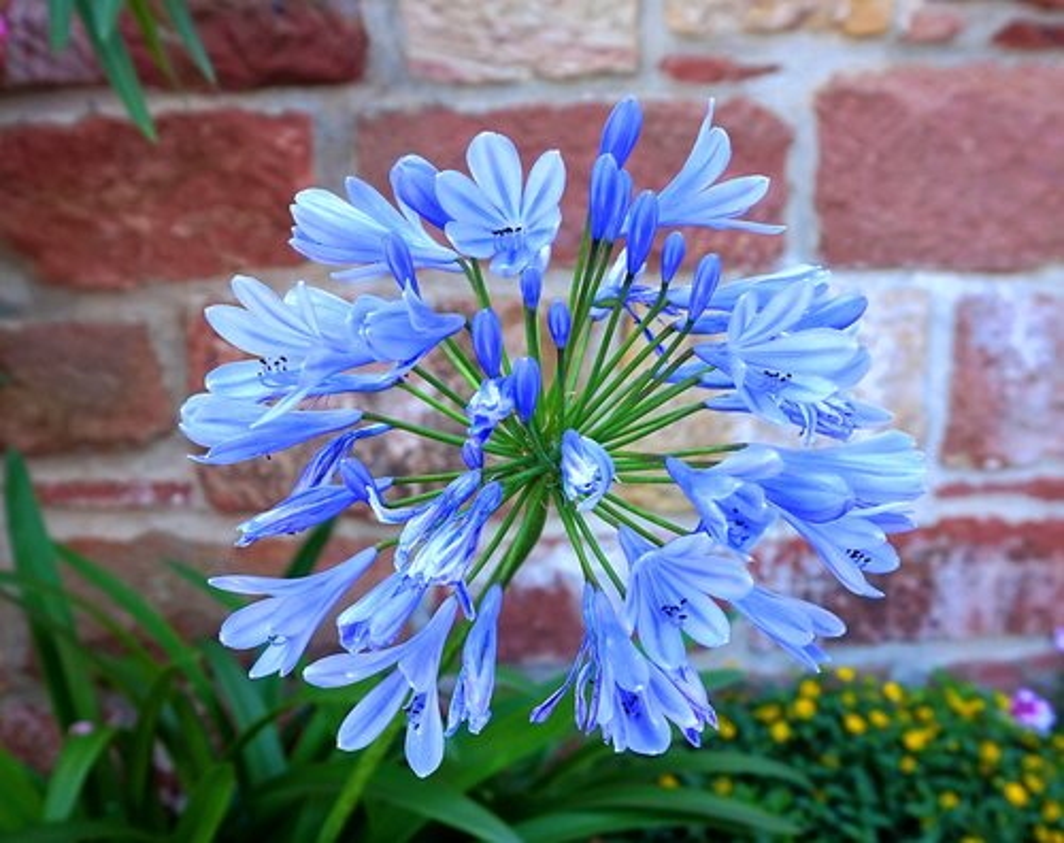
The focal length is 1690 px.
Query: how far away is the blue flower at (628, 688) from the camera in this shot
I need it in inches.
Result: about 14.8 inches
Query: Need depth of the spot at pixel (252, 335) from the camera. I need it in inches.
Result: about 15.4 inches
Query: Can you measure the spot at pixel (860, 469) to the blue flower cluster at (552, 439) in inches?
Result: about 2.9 inches
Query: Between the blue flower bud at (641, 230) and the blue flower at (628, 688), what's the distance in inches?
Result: about 4.1 inches
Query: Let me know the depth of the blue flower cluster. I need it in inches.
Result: about 15.9 inches
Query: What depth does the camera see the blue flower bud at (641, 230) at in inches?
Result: about 15.4 inches
